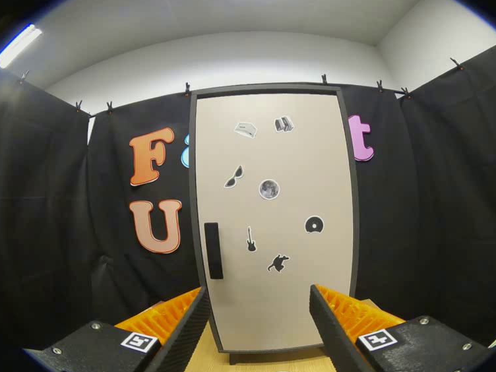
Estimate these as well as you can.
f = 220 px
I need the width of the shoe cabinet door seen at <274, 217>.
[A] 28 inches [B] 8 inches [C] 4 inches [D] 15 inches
[D] 15 inches
